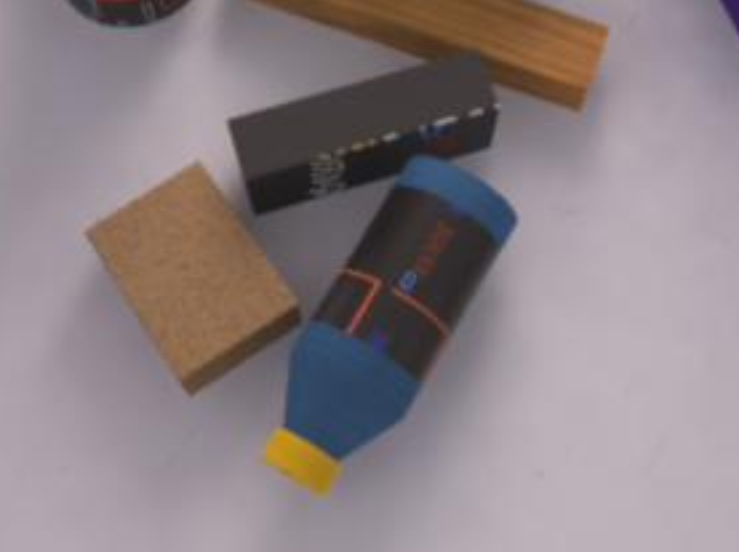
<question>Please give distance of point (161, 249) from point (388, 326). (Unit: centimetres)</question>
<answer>10cm.</answer>
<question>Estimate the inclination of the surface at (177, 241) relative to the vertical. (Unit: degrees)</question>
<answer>90 deg.</answer>
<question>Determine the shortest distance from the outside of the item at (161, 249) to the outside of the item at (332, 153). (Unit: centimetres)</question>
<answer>1cm.</answer>
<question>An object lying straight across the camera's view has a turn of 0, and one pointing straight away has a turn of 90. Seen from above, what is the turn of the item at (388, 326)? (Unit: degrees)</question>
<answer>59 deg.</answer>
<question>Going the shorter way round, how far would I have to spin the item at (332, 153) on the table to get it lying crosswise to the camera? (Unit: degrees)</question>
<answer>17 deg.</answer>
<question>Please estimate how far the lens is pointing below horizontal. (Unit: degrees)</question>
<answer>74 deg.</answer>
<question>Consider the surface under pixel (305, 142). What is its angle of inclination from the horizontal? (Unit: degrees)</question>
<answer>0 deg.</answer>
